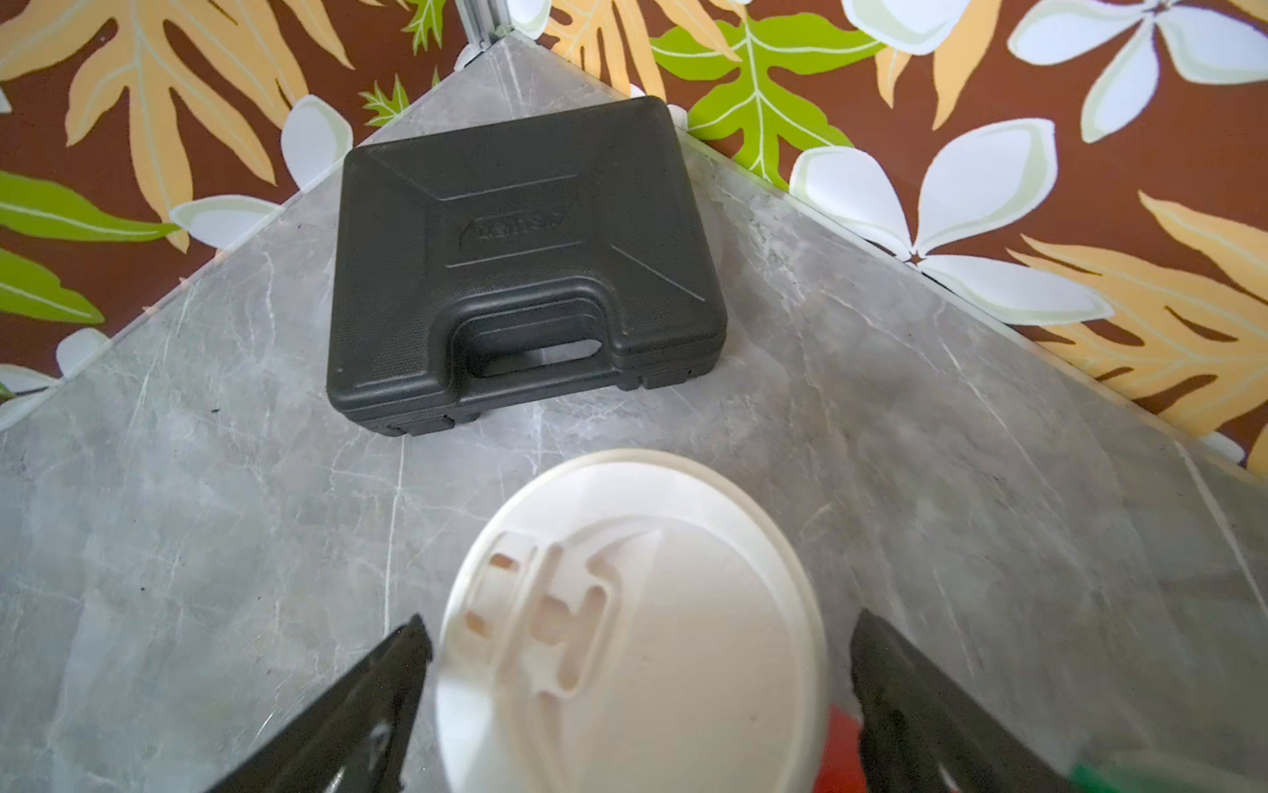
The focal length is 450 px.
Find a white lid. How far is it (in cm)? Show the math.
Pixel: (631, 667)
Opposite edges: (444, 621), (821, 621)
Apparent size = 821 - 444 = 377 px
Real size ≈ 8.0 cm
Distance from the camera = focal length · real size / apparent size = 450 · 8.0 / 377 = 9.5 cm
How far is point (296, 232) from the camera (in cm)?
36.5
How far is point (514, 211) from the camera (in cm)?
28.0
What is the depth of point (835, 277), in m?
0.331
